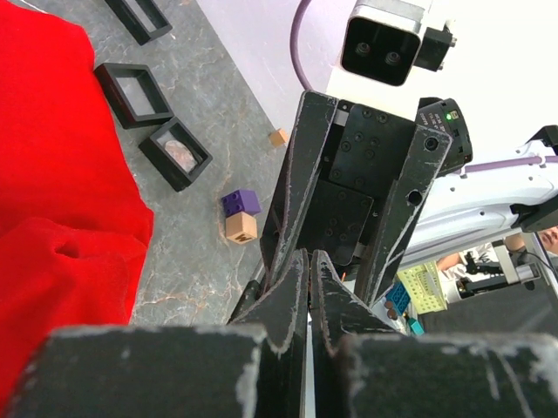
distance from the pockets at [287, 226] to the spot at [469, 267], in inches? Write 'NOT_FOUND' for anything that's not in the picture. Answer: NOT_FOUND
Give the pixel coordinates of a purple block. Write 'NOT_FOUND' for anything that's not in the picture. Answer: [241, 202]
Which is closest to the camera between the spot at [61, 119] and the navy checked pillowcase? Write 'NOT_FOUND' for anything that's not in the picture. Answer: NOT_FOUND
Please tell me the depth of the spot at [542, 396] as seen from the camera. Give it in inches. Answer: ~1.1 in
